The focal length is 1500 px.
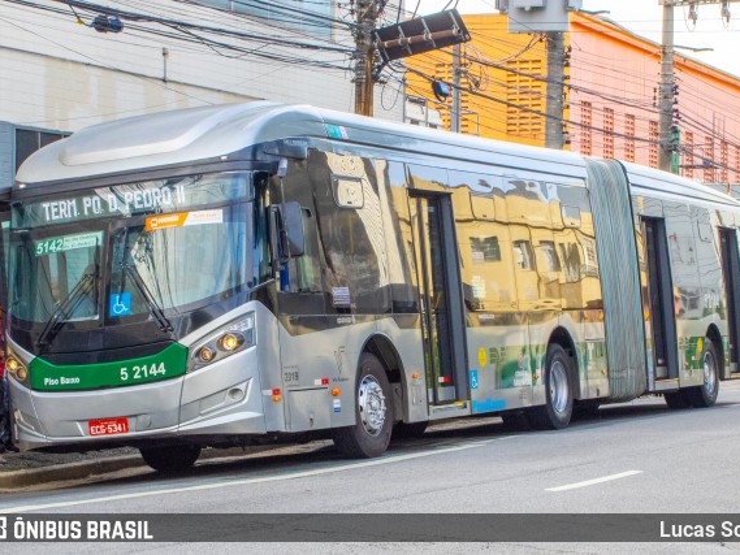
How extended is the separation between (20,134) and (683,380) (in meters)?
10.1

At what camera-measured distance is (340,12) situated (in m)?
28.0

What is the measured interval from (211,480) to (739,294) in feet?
45.0

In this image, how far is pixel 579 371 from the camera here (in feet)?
62.0

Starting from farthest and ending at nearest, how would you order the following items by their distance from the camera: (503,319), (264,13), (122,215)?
(264,13) → (503,319) → (122,215)

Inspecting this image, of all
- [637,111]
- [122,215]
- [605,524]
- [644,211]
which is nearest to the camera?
[605,524]

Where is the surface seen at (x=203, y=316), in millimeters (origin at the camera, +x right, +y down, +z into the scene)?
(-1410, 331, 12674)

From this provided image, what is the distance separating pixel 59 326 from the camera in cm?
1327

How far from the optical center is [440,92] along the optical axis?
1137 inches

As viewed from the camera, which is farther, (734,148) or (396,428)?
(734,148)

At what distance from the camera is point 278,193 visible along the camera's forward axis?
1313 cm

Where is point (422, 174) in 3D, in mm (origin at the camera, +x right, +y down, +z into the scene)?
(548, -1082, 15757)

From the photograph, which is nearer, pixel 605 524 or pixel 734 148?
pixel 605 524

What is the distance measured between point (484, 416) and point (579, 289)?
2.06 m

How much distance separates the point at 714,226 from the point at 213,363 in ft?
43.3

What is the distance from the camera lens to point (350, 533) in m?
9.04

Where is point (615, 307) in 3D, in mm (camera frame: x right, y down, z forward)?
(3286, 400, 19996)

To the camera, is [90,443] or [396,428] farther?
[396,428]

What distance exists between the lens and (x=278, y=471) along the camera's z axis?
529 inches

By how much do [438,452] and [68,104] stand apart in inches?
381

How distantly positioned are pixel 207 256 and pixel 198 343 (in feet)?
2.46

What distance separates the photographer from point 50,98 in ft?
70.5

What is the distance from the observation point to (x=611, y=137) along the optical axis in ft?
146
